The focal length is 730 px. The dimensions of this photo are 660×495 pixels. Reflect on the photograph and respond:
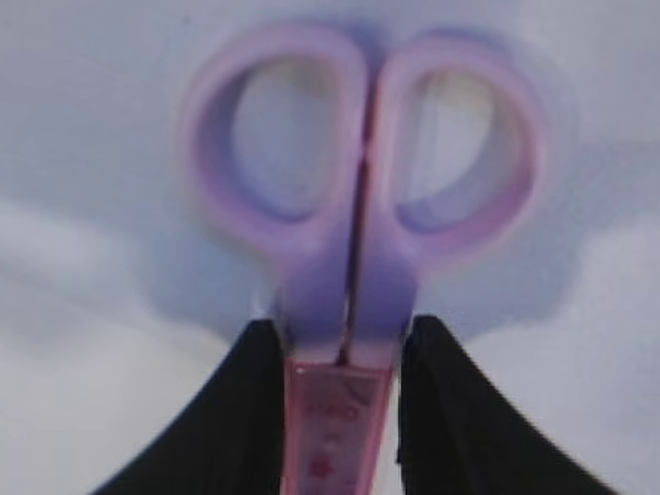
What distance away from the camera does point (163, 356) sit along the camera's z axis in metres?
0.131

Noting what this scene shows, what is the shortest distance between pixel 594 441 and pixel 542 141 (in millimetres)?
64

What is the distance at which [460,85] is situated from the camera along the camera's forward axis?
101mm

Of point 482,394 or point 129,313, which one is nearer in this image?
point 482,394

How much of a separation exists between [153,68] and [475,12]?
0.046 m

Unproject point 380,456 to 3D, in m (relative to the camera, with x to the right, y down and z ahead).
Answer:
(0.009, 0.038, 0.137)

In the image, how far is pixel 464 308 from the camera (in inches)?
4.84

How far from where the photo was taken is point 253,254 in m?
0.118

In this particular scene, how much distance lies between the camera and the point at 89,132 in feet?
0.358

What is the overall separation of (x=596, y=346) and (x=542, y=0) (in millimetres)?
60

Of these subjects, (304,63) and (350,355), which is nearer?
(304,63)

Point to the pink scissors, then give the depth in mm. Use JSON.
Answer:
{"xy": [356, 199], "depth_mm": 110}

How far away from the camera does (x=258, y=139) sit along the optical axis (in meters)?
0.107

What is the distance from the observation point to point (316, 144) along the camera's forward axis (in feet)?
0.352

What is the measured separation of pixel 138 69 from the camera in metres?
0.104

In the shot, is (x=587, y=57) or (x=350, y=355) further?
(x=350, y=355)

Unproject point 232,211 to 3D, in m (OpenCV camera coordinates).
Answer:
(-0.015, -0.005, 0.111)

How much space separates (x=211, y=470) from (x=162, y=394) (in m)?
0.059
